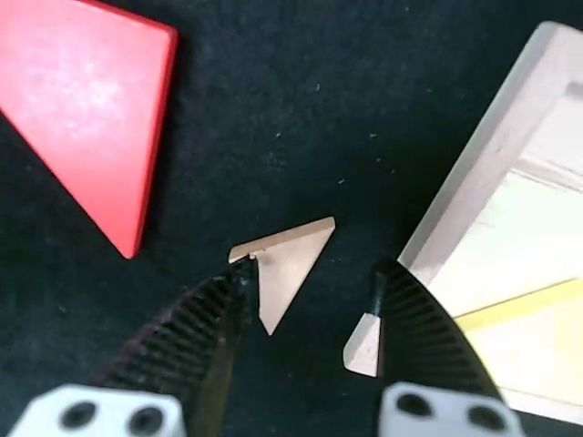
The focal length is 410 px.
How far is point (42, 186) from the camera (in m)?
0.128
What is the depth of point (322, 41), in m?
0.106
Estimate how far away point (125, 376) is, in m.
0.083
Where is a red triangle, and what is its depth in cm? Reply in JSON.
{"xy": [82, 117], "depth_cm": 11.0}
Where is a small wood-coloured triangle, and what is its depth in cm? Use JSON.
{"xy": [288, 265], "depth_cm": 13.7}
